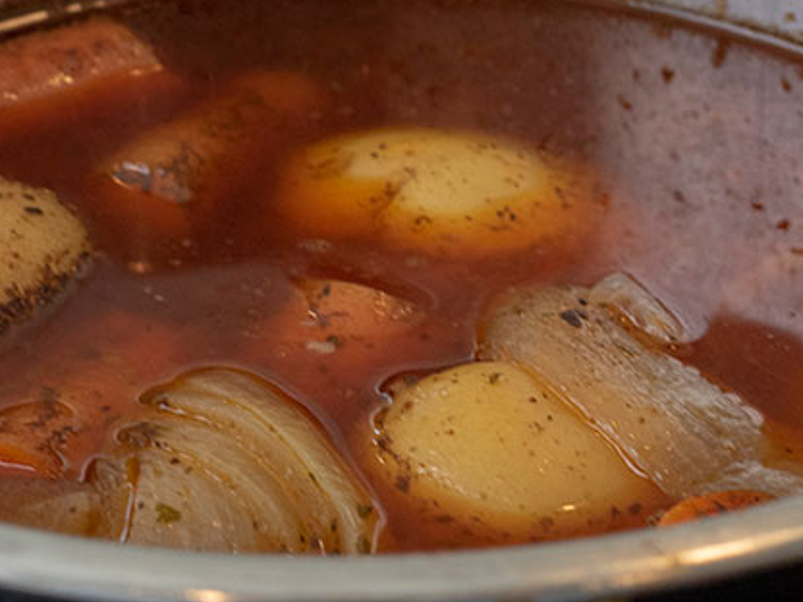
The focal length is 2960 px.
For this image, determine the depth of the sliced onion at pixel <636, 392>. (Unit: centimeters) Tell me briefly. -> 47.6cm from the camera.
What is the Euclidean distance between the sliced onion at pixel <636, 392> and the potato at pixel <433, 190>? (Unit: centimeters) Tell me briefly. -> Best guess: 7.6cm.
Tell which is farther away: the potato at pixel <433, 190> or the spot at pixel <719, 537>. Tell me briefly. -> Farther: the potato at pixel <433, 190>
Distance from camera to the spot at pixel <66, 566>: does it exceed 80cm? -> no
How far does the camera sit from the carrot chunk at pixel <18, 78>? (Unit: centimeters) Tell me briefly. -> Depth: 56.3cm.
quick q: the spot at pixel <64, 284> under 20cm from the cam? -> no
